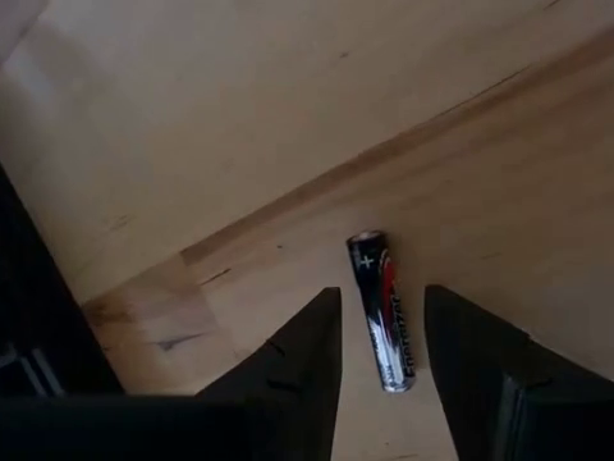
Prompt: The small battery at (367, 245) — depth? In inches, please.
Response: 4.2 in

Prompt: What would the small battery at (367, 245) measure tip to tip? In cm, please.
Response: 4.6 cm

